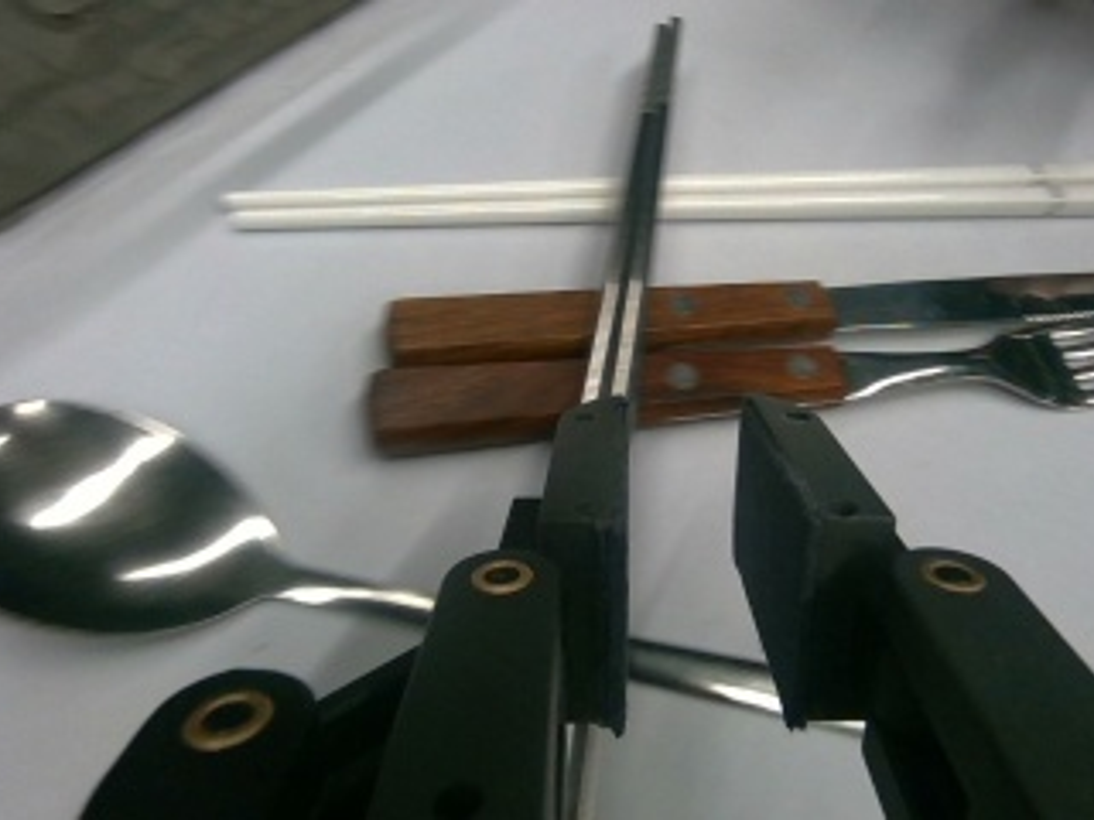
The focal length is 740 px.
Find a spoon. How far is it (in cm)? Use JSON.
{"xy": [83, 521], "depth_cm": 11.4}
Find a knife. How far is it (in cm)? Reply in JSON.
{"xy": [490, 326], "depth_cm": 15.0}
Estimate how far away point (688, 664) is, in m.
0.133
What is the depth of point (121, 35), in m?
0.156
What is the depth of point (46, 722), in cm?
11.3
